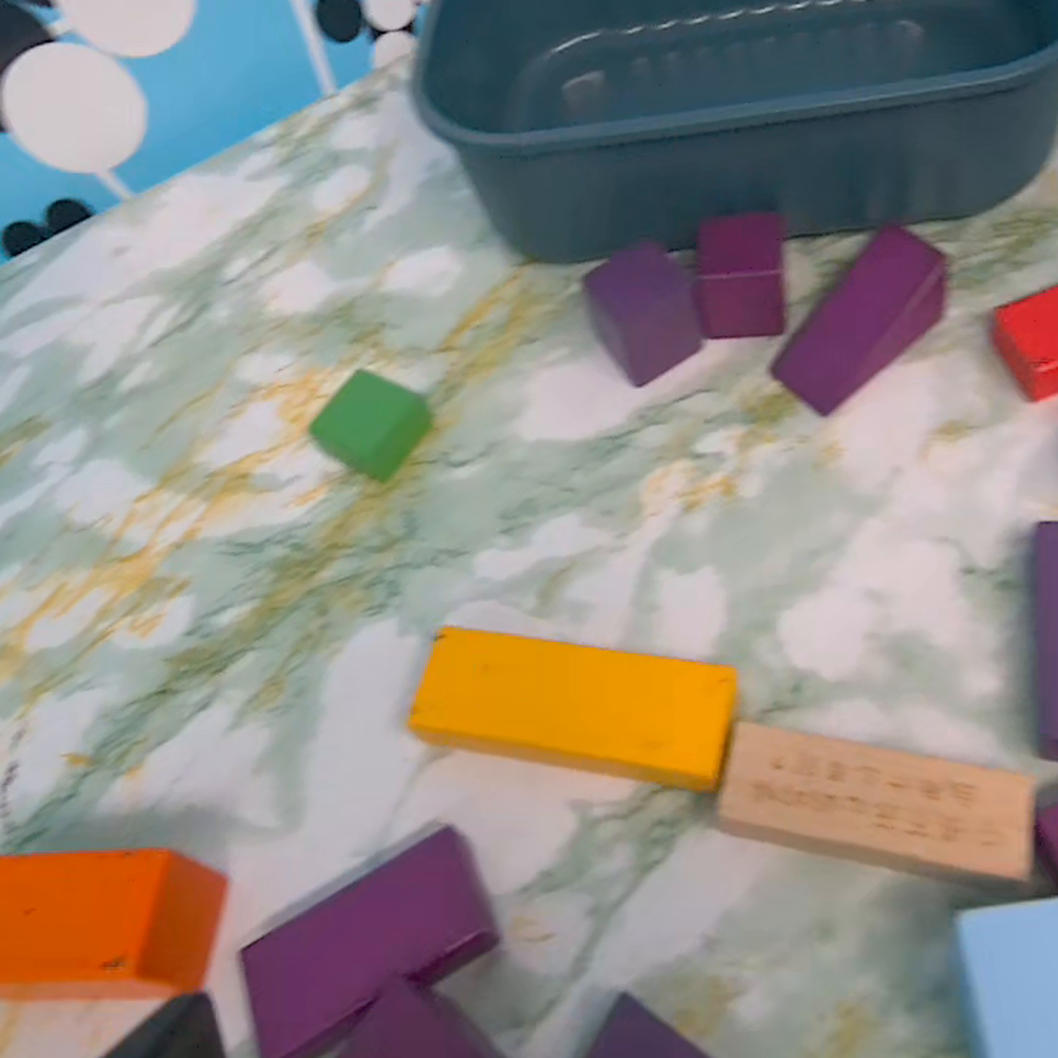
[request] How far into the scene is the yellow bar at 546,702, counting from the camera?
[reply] 27 centimeters
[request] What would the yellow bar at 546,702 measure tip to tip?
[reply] 9 centimeters
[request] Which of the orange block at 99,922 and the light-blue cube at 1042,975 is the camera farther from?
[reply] The orange block
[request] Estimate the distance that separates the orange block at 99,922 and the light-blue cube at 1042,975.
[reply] 22 centimeters
